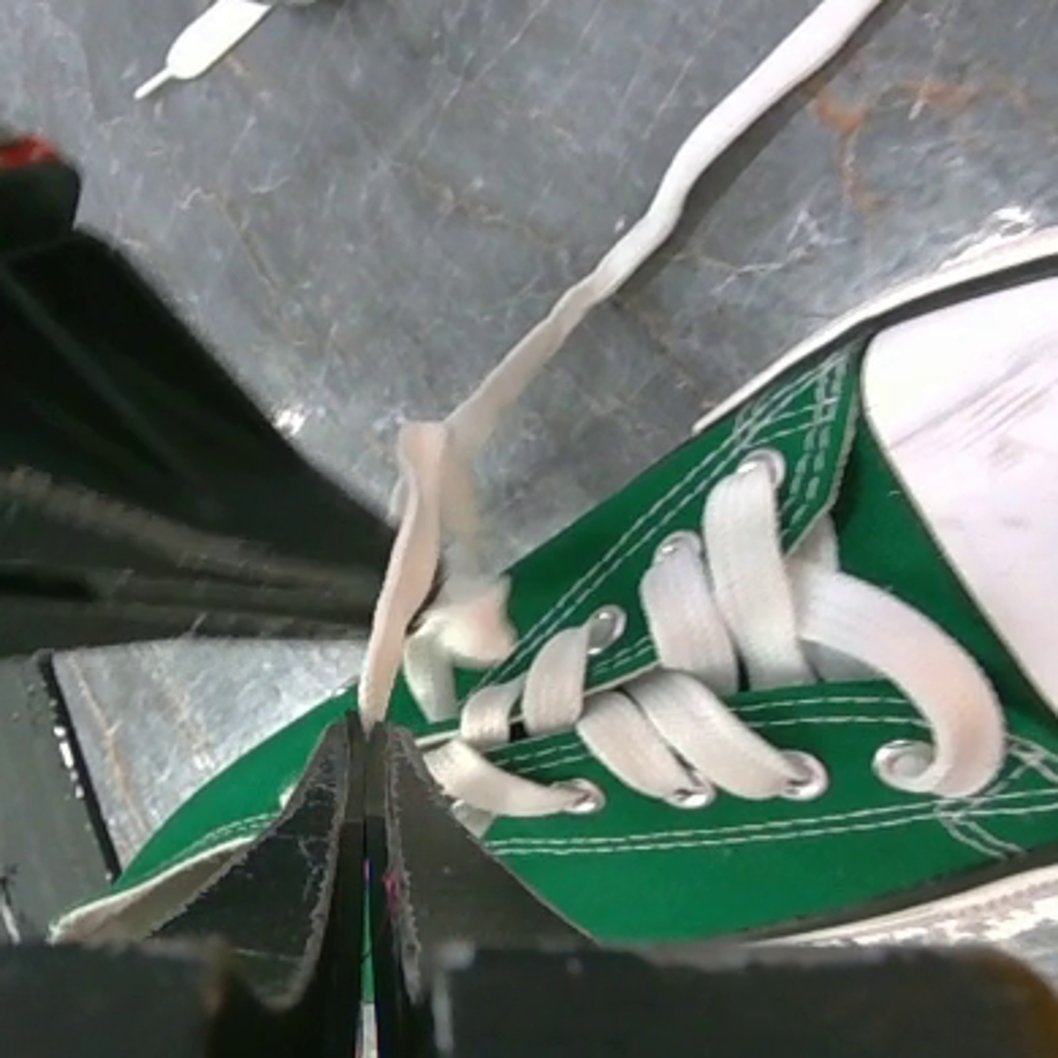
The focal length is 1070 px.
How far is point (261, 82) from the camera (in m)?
0.287
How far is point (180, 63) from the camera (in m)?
0.307
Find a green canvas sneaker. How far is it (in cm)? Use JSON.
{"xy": [899, 657], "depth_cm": 14.2}
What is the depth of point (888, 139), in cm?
18.3
